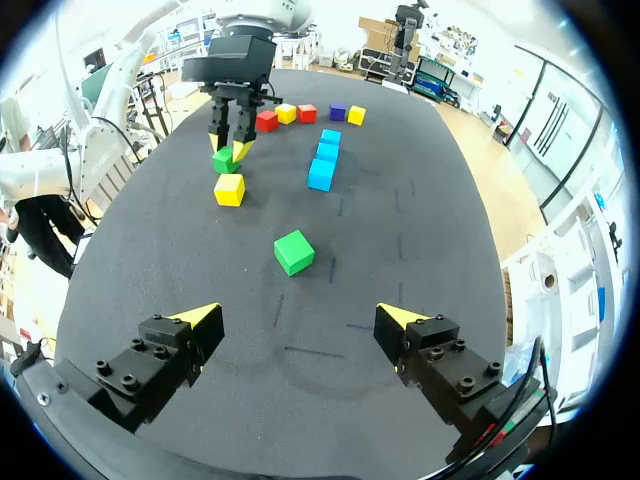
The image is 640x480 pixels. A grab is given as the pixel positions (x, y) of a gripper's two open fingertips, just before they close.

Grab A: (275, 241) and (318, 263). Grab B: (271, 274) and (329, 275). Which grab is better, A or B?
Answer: A

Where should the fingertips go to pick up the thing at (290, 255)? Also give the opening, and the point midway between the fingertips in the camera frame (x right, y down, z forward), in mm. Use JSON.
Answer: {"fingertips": [[272, 269], [313, 245]], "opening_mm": 52, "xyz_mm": [-13, 26, 225]}

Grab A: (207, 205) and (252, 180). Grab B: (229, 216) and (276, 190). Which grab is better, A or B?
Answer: A

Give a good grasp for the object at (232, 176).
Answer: [[201, 205], [262, 184]]

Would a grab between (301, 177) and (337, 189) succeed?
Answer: Yes

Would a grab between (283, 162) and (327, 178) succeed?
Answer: No

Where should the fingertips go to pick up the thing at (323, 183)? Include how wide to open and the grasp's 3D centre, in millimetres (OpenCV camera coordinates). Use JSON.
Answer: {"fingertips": [[302, 175], [338, 183]], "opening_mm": 52, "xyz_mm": [21, -75, 289]}

